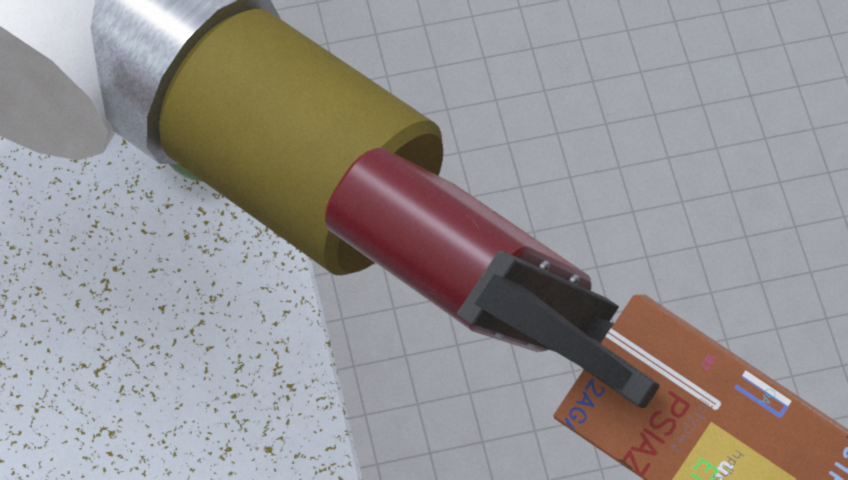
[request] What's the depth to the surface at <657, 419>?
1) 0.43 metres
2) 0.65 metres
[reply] 2
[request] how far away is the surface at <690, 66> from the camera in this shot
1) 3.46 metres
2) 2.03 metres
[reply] 2
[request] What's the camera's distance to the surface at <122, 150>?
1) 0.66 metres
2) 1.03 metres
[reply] 2
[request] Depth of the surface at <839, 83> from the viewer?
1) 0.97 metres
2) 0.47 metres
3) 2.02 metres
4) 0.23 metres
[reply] 3
